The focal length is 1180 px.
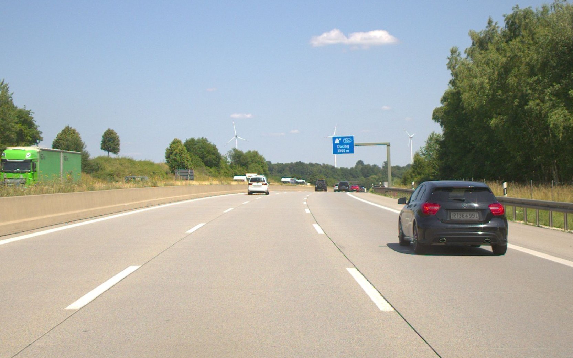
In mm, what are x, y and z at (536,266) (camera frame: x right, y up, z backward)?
(4270, -1477, -20191)

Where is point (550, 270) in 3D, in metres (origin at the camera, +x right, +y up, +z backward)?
(4.31, -1.48, -19.27)

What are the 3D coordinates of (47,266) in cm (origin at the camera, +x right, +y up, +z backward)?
(-386, -140, -1902)

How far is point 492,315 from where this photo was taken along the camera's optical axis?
1300 centimetres

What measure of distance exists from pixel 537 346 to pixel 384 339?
1389 millimetres

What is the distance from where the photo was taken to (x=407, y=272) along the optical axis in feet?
60.6

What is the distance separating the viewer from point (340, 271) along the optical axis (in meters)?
18.5

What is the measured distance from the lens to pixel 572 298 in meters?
15.0

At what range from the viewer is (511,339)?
36.3 feet

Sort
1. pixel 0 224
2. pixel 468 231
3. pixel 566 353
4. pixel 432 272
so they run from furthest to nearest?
pixel 0 224 → pixel 468 231 → pixel 432 272 → pixel 566 353

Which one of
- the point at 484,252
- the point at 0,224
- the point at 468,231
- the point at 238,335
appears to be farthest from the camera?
the point at 0,224

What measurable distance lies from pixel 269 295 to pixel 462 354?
4.93m

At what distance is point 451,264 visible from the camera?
66.8ft

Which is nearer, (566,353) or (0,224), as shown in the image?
(566,353)

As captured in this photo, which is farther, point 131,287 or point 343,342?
point 131,287

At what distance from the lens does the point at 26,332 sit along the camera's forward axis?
11181 mm

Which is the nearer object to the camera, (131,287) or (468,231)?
(131,287)

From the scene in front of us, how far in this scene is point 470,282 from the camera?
16.9 meters

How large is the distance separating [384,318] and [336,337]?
5.16ft

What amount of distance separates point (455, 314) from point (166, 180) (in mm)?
51216

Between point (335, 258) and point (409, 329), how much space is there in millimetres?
9602

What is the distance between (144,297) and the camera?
14339mm

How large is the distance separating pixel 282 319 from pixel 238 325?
25.8 inches
